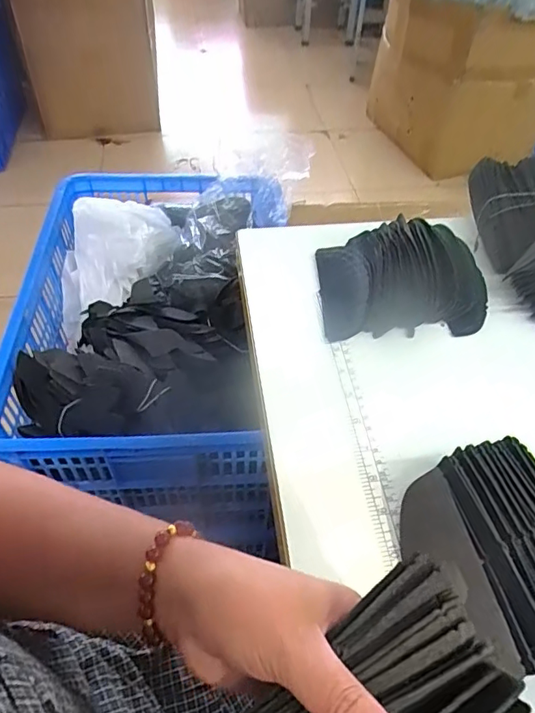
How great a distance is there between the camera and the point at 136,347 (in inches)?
28.54

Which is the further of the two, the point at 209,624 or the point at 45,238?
the point at 45,238

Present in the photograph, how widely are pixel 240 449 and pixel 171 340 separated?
193 millimetres

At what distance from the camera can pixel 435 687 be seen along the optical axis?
219mm

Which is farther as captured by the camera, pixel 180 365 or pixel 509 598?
pixel 180 365

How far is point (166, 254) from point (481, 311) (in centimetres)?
59.8

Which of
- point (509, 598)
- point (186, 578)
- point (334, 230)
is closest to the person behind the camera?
point (186, 578)

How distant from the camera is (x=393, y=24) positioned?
2012mm

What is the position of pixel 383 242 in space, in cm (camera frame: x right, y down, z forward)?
(11.1, -11.0, 49.6)

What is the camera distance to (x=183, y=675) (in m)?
0.420

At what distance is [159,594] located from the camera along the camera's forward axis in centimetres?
25.6

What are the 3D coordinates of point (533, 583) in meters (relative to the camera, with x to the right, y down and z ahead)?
(0.156, 0.134, 0.303)

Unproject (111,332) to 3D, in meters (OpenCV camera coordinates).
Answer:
(-0.223, -0.035, 0.739)

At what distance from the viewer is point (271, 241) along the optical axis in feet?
1.909

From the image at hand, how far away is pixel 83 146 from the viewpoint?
2360mm

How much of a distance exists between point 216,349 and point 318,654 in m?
0.578

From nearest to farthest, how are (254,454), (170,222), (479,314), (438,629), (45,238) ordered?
(438,629)
(479,314)
(254,454)
(45,238)
(170,222)

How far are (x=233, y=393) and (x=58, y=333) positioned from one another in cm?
36.3

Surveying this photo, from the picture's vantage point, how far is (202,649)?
0.250 meters

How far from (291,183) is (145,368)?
42.9 cm

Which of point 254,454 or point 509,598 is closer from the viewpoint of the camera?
point 509,598

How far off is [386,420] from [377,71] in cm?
231.1

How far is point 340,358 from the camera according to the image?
17.89 inches
